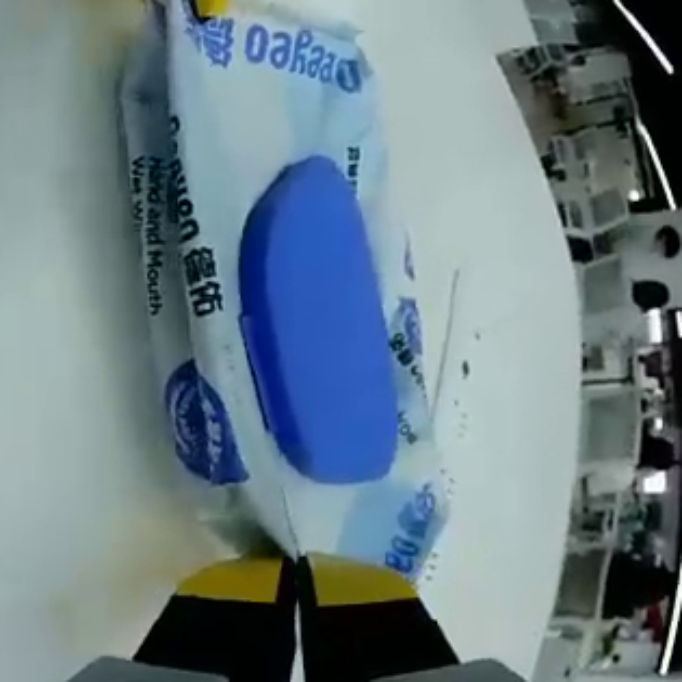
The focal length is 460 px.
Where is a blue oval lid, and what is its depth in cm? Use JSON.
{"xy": [306, 276], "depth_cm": 13.1}
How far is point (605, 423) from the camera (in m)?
2.16
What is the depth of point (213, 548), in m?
0.12
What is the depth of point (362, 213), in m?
0.16
